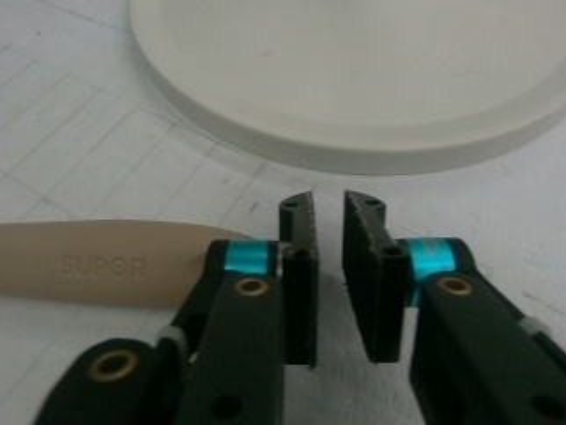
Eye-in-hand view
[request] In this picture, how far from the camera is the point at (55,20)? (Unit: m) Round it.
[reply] That's 0.18 m.
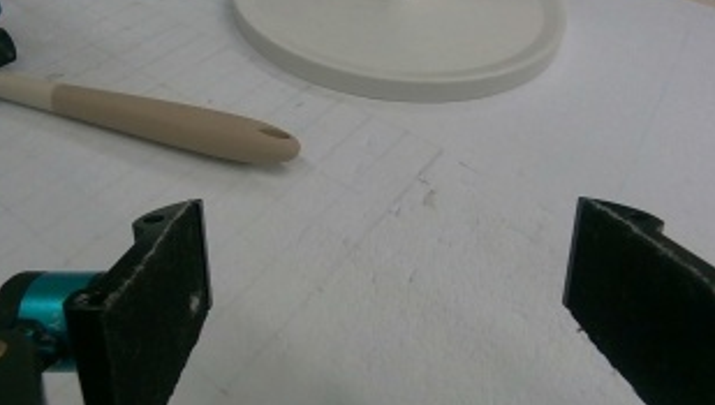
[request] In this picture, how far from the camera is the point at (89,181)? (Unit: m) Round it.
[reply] That's 0.20 m.
